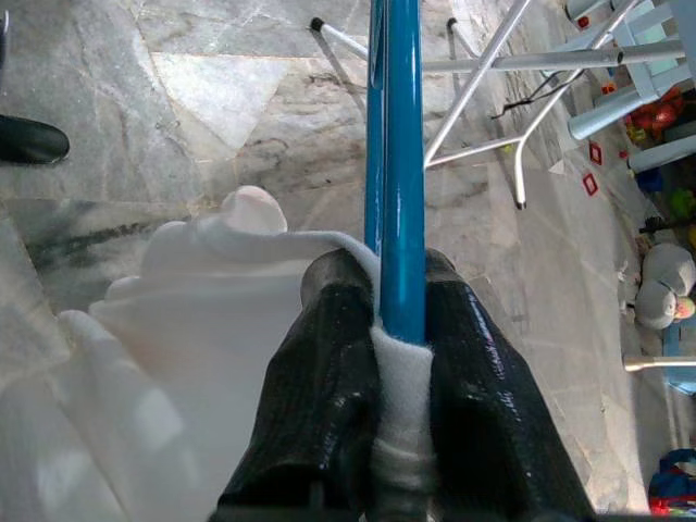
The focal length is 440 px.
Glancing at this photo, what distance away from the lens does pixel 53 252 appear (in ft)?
2.362

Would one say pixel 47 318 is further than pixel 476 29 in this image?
No

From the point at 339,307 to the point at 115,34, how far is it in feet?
3.175

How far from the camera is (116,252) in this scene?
0.766 meters

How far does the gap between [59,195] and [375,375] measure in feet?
2.747

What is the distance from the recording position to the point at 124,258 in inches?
30.35

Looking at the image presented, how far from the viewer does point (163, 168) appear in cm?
83.2

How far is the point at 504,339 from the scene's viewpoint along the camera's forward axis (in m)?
0.066

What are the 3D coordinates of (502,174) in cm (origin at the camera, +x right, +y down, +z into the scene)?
(47.1, -24.3, 134.0)

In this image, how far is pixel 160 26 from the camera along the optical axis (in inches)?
34.40

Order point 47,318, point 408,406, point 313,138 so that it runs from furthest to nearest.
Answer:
point 313,138 → point 47,318 → point 408,406

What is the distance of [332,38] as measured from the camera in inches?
41.43

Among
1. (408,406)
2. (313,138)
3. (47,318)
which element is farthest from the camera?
(313,138)

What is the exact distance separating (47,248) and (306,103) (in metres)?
0.594

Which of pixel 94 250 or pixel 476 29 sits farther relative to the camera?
pixel 476 29

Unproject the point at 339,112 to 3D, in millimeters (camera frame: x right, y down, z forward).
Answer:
(-15, -339, 1061)

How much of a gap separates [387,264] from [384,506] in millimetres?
35

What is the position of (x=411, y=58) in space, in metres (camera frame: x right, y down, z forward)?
(0.012, -0.037, 0.084)

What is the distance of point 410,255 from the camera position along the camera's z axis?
6.9 cm

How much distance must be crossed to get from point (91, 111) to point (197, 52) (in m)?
0.245

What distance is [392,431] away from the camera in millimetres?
63

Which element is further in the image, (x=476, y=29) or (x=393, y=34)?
(x=476, y=29)
